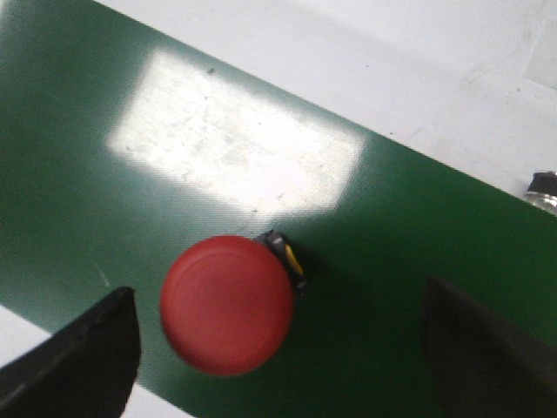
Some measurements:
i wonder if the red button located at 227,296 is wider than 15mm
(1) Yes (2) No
1
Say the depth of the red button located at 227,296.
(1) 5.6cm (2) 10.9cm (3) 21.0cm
2
